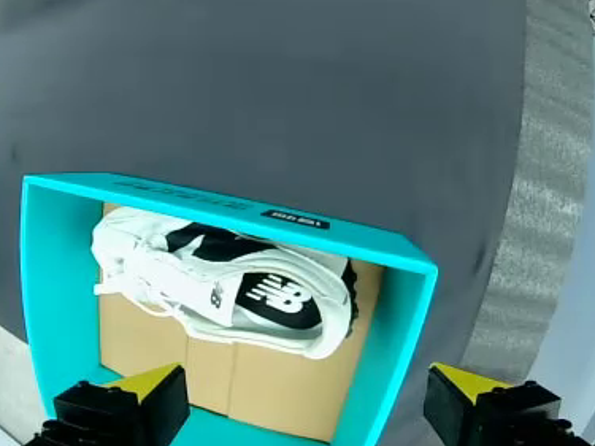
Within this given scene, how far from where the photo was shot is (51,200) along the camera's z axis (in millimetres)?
287

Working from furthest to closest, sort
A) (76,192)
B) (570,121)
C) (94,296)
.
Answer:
(94,296) > (570,121) > (76,192)

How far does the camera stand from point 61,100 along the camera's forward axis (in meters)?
0.379

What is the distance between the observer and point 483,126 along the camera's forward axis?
0.322 meters

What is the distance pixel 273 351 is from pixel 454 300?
220 mm

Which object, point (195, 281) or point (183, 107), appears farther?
point (183, 107)

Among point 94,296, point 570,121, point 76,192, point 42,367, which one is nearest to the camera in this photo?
point 76,192

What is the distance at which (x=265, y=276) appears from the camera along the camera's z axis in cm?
31.5

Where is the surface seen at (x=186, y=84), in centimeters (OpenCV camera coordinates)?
(-13.0, -16.3, 35.5)

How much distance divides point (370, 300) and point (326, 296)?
0.370 feet

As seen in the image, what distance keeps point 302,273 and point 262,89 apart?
206 mm

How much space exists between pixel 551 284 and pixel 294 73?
40.3 centimetres

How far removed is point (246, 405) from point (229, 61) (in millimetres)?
423

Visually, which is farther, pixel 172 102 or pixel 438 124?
pixel 172 102

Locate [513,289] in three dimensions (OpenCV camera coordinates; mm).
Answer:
(260, 77, 339)

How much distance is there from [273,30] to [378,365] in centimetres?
36.6

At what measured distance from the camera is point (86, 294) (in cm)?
37.3

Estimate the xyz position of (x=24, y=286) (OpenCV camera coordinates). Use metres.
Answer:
(-0.287, 0.061, 0.260)

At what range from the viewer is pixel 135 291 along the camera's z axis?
0.280 meters

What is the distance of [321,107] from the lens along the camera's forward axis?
342 mm

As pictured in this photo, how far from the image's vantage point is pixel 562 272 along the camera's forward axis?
1.076ft

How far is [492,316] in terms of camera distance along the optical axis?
0.346 m

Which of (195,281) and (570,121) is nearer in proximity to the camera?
(195,281)
